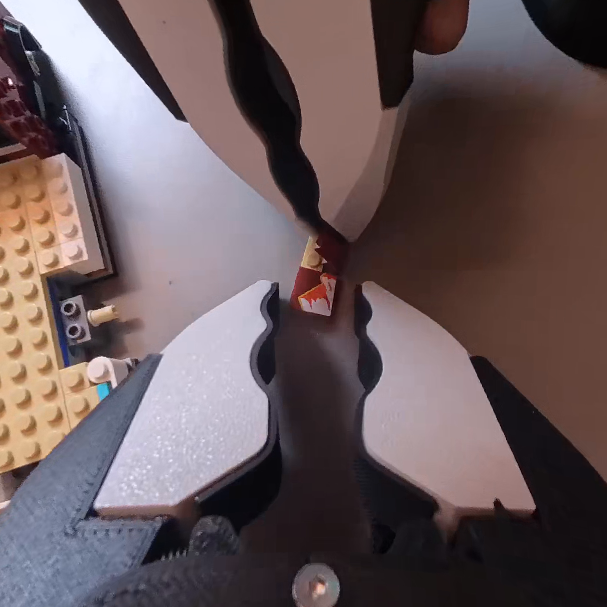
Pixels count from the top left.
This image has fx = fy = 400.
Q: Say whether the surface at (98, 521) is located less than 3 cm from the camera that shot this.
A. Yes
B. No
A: B
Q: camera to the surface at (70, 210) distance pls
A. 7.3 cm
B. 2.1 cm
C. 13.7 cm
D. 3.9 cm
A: C
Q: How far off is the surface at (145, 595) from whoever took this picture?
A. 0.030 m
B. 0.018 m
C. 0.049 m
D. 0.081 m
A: C
